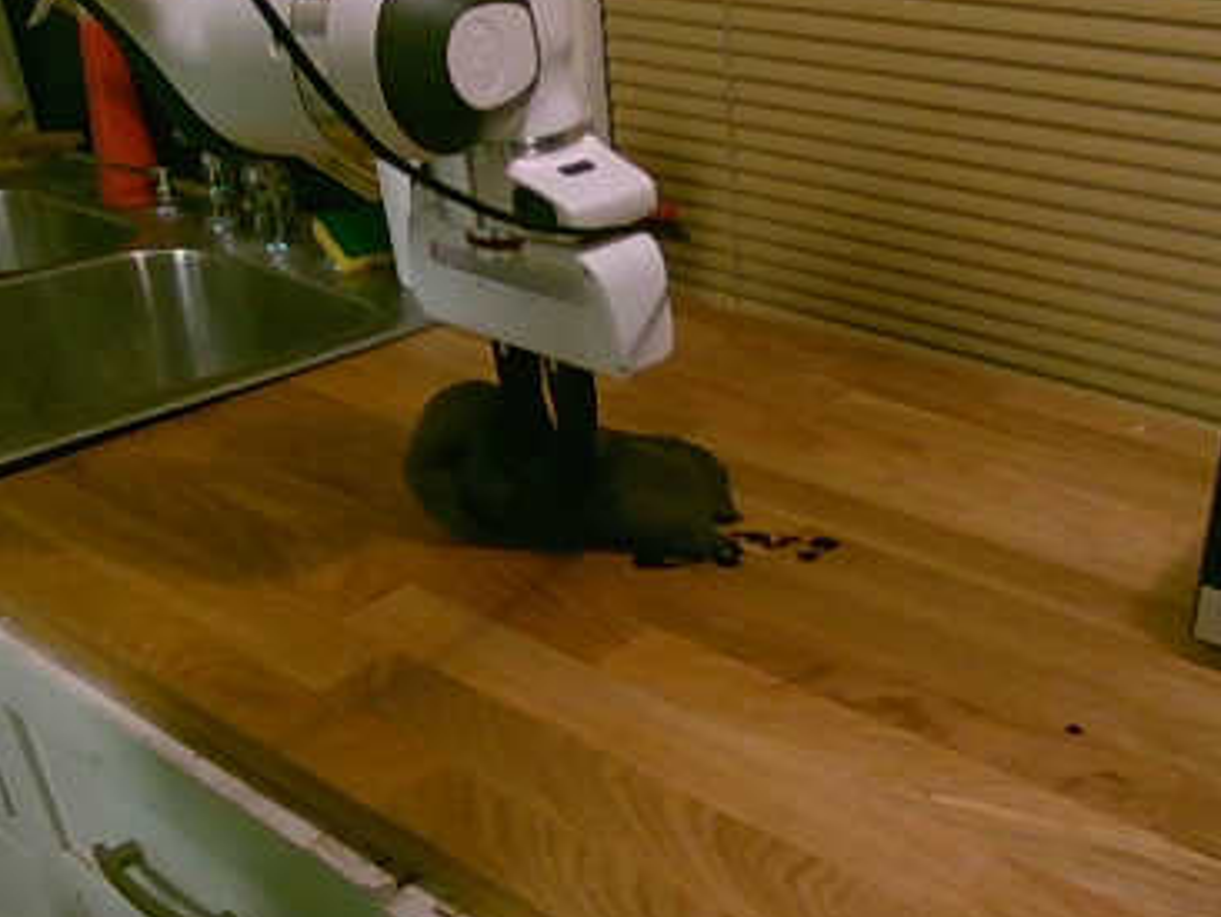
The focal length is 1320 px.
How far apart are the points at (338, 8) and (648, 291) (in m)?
0.20
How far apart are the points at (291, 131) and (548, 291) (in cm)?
15.6
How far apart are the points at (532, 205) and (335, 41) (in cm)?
12.8
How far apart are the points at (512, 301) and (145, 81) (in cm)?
21.0
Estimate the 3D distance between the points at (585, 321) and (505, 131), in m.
0.10
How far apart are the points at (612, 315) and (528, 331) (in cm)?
8.5
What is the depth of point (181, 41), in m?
0.60
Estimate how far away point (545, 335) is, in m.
0.74
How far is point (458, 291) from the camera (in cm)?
78.6
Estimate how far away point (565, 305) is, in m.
0.72
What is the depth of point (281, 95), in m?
0.60
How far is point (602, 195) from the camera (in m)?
0.68
